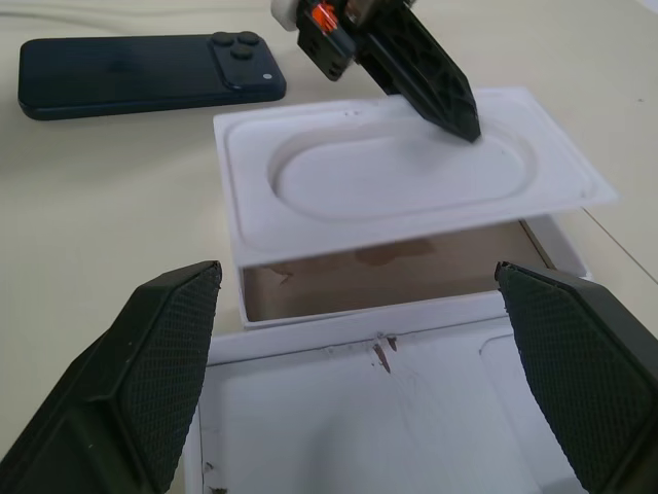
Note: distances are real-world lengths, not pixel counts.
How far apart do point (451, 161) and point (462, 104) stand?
27mm

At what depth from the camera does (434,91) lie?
0.189m

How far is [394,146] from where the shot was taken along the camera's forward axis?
0.190 metres

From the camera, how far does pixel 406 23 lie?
0.181 metres

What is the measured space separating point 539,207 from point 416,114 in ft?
0.236

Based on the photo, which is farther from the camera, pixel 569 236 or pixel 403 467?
pixel 569 236

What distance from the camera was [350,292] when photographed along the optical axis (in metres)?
0.186

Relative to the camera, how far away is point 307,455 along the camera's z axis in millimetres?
148

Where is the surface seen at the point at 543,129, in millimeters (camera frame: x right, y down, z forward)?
(112, -60, 205)

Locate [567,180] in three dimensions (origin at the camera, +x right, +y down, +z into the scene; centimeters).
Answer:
(11.4, -3.1, 18.9)

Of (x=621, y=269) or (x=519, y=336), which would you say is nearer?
(x=519, y=336)

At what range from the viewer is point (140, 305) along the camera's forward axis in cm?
7.0

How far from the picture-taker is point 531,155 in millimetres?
196

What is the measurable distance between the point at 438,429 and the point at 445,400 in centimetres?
1.2

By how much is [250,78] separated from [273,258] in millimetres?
172

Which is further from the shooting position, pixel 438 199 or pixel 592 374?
pixel 438 199

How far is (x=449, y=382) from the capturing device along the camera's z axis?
17.1 cm

